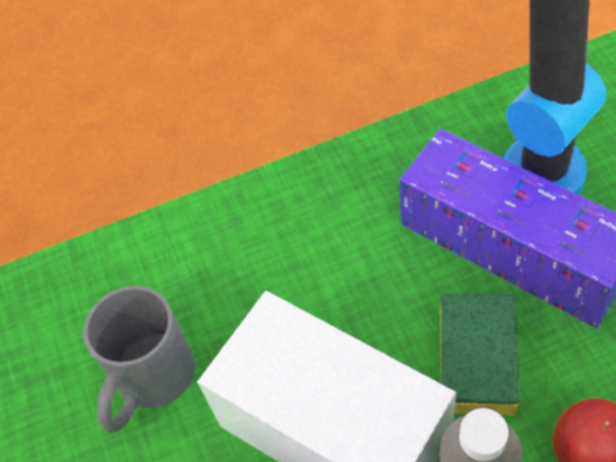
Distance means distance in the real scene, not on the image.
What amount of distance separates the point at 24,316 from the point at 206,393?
0.224 m

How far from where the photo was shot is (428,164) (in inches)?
29.43

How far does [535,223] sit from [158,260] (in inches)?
13.09

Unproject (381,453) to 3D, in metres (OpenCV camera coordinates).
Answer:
(0.049, 0.149, 0.597)

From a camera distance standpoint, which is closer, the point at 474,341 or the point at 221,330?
the point at 474,341

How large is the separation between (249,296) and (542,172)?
27.3cm

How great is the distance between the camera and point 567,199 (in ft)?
2.343

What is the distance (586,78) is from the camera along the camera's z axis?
0.696m

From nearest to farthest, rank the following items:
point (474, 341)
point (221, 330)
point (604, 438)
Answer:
point (604, 438) → point (474, 341) → point (221, 330)

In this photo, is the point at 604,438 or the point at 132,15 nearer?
the point at 604,438

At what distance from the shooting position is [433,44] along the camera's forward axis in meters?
1.957

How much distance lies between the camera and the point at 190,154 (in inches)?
73.13

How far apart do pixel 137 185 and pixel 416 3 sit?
755 mm

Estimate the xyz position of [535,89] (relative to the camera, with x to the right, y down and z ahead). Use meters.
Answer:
(0.176, -0.110, 0.686)

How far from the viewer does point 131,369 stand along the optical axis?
2.196ft

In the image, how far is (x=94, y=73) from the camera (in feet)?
6.598

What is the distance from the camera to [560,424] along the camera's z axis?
0.641 metres
